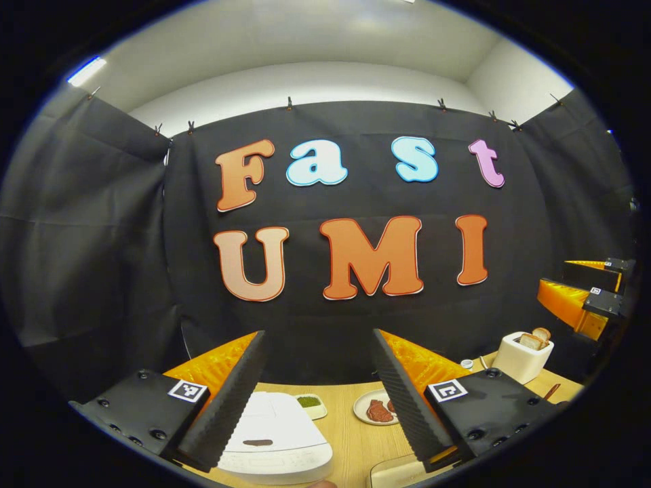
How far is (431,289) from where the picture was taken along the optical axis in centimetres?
67.6

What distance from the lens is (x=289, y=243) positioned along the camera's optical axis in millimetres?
768

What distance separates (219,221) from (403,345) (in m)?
0.875

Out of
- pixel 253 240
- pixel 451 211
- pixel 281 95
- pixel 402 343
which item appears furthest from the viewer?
pixel 281 95

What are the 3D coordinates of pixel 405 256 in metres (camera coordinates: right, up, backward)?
(0.272, -0.048, -0.698)

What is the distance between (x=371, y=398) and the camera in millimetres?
512

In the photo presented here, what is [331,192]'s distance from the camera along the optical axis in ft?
2.494

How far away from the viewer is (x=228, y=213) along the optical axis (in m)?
0.816

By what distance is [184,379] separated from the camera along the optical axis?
66mm

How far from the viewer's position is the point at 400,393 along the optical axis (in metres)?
0.075

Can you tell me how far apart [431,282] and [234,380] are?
0.733m

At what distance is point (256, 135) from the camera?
0.828 m

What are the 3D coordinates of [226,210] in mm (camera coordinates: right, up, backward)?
(-408, 159, -818)

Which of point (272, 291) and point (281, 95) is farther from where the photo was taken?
point (281, 95)

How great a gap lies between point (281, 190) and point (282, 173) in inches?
3.35

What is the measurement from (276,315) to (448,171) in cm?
91.6

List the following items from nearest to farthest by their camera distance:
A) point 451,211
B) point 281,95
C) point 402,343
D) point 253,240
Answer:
point 402,343
point 451,211
point 253,240
point 281,95

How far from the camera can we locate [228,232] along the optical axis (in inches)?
31.88

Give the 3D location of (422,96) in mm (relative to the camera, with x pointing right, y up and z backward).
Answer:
(567, 963, -876)

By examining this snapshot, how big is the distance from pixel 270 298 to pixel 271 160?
0.624 metres

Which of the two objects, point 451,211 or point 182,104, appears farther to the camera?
point 182,104

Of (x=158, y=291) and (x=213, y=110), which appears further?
(x=213, y=110)

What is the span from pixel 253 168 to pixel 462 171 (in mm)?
845
